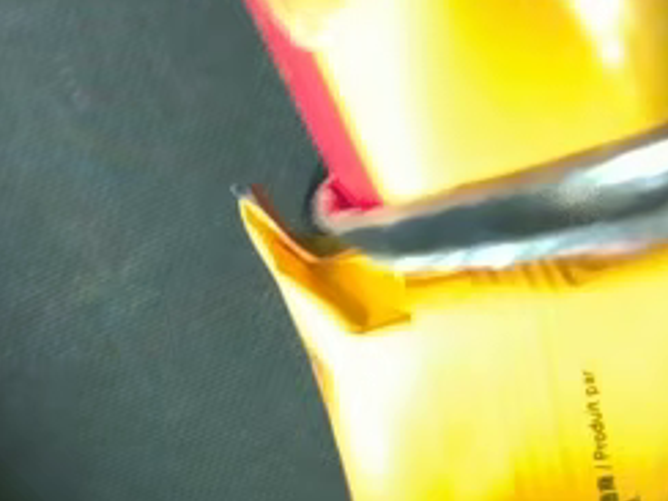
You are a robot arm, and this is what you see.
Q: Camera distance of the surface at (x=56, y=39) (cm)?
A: 10 cm or so.
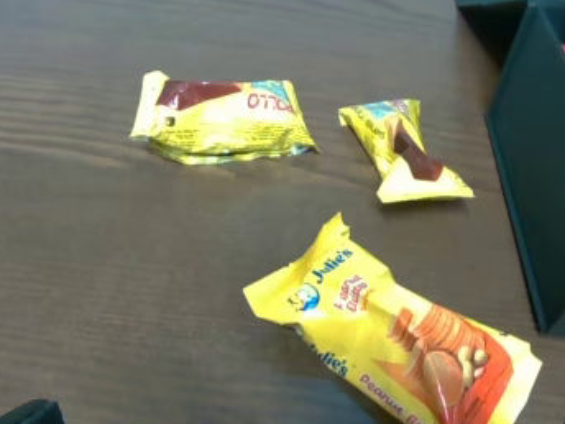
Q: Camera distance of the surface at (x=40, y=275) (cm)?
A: 26 cm or so.
